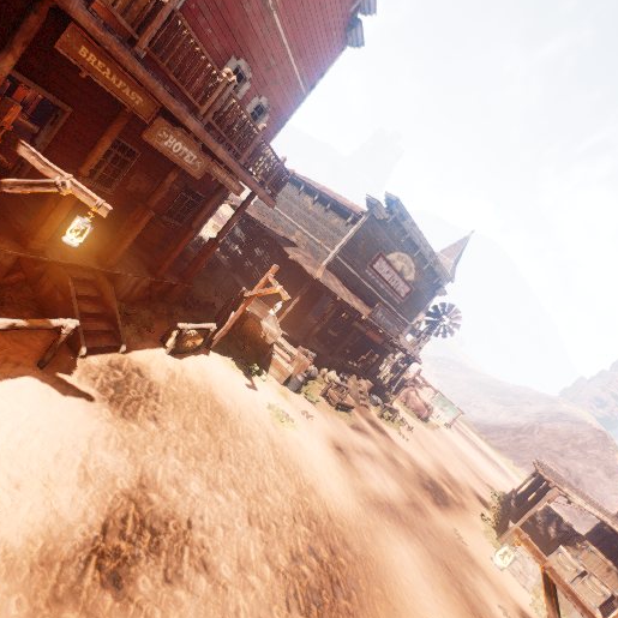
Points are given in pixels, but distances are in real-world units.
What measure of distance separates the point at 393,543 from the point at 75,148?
12952 mm

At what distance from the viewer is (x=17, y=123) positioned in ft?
44.1

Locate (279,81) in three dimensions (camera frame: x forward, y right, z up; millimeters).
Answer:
(13347, -1086, 8123)

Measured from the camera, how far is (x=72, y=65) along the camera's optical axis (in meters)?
7.81

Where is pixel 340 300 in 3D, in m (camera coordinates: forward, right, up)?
(16.67, 1.31, 0.39)

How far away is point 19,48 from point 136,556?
6702mm

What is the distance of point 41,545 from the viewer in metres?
4.13

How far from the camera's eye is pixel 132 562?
4777 millimetres

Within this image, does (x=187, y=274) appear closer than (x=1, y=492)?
No

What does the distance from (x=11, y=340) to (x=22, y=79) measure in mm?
5204

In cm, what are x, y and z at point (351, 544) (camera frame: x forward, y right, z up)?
(885, 92, -525)

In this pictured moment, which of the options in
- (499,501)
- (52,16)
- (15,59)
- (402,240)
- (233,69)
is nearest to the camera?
(15,59)

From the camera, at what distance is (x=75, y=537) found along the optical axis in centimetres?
449

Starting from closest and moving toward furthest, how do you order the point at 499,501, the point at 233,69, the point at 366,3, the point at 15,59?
the point at 15,59
the point at 233,69
the point at 366,3
the point at 499,501

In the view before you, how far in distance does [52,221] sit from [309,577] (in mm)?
7904

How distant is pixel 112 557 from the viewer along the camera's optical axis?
462 cm

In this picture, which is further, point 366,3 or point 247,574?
point 366,3

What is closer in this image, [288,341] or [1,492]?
[1,492]

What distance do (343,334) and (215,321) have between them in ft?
31.9

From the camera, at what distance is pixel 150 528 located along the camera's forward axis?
5.34m

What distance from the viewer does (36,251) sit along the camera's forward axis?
6962 millimetres

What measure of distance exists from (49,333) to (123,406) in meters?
2.00

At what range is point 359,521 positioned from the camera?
9997 mm
